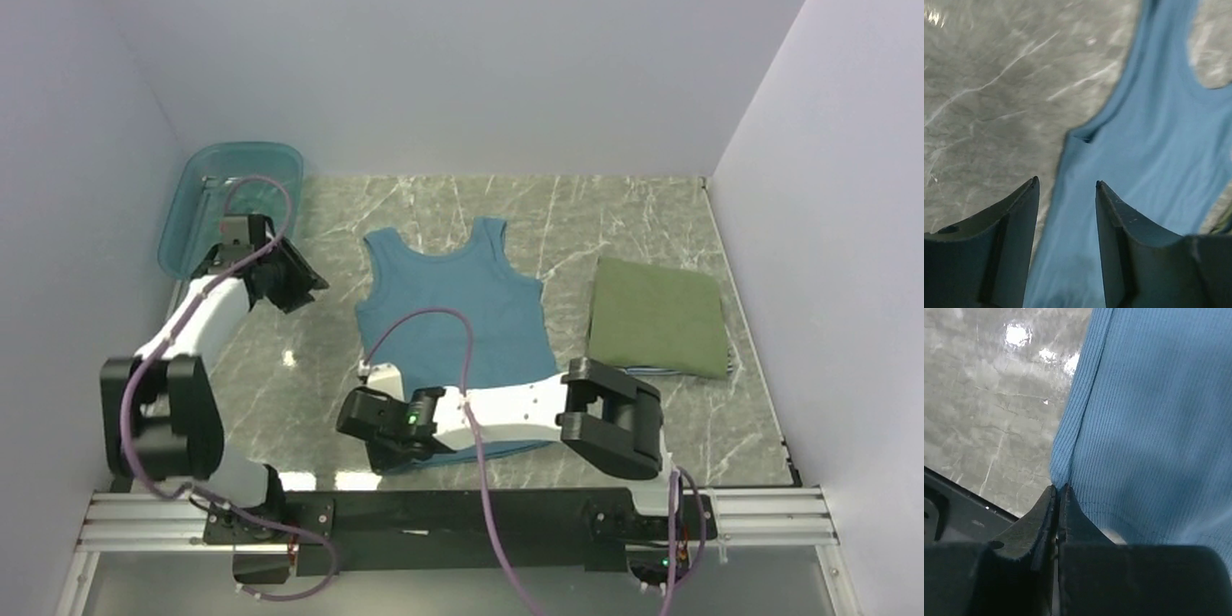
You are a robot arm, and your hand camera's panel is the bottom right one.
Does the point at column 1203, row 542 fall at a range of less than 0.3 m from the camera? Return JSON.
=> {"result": true}
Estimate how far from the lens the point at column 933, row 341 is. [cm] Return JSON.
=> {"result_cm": 14.4}
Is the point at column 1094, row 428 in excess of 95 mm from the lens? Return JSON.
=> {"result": true}
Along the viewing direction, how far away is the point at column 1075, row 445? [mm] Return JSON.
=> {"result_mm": 146}
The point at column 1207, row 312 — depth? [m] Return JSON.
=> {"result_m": 0.106}
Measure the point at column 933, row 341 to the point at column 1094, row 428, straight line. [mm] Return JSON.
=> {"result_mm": 97}
